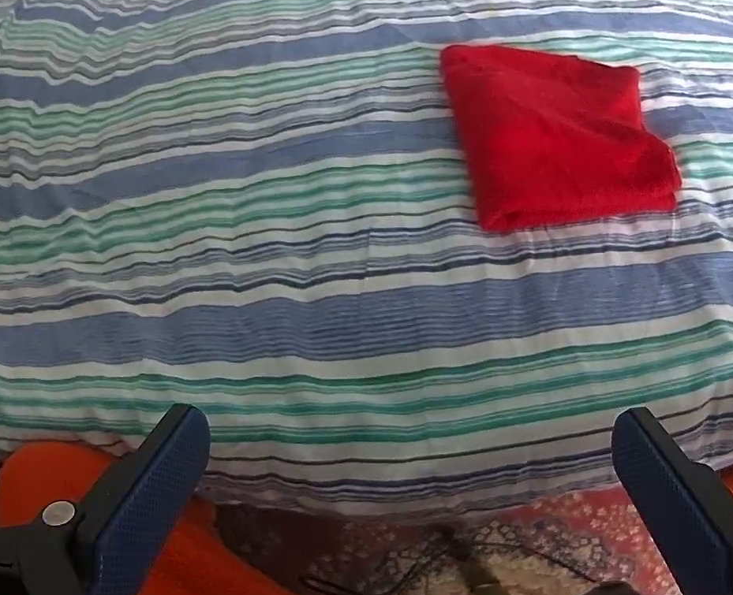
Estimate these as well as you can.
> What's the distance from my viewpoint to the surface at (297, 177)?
0.439 meters
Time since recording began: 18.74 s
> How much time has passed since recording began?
18.74 seconds have passed since recording began.
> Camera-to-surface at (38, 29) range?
0.603 meters
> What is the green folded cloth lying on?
The folded cloth is red, and it's lying on a bedspread.
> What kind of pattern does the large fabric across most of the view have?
It has a pattern of stripes in blue, green, white and grey.
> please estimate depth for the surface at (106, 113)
0.554 meters
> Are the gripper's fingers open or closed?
The gripper is open.
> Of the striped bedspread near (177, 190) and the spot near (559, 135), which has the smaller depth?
The spot near (559, 135)
